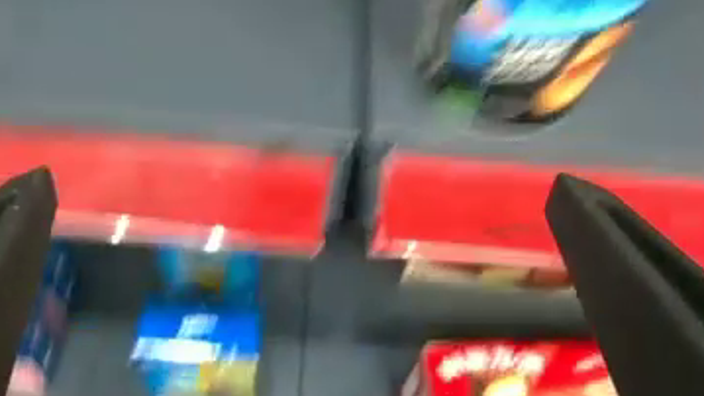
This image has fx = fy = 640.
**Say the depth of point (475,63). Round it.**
26 cm

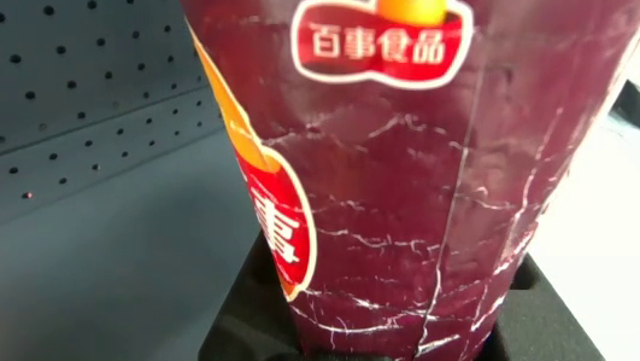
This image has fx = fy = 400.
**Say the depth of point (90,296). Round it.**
27 cm

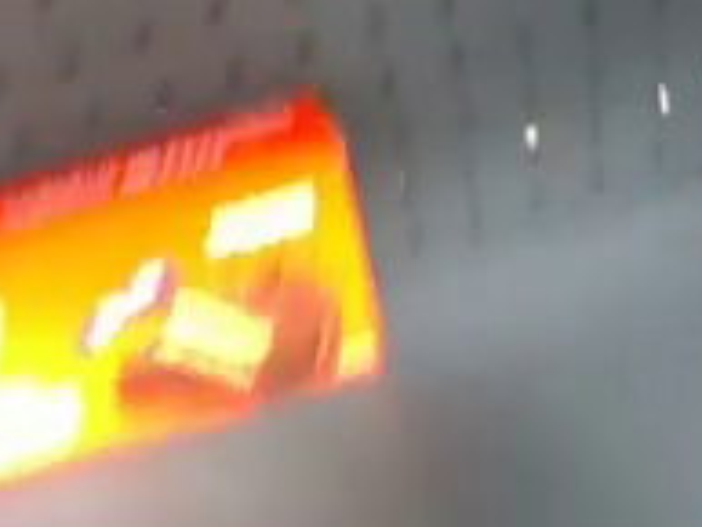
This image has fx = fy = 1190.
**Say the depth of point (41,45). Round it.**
37 cm

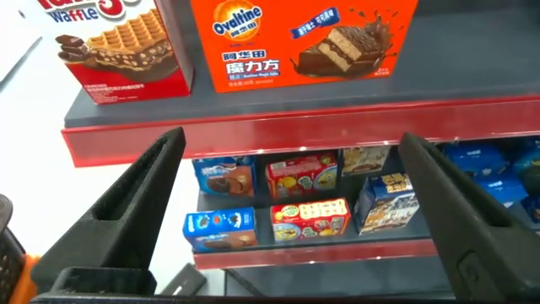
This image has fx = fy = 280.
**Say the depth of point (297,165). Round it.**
58 cm

